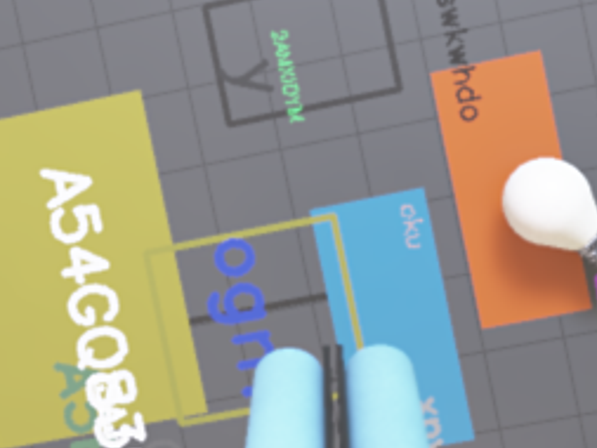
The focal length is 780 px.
What's the camera's distance to the bulb at (562, 213)? Roughly is fine.
8 inches.

Report the depth value at point (95, 17). Roughly is fine.
10 inches.

How far away from the viewer does point (579, 425) sit? Roughly is fine.
10 inches.

does point (451, 203) sit further than 20 inches away from the lens
Yes or no?
No.

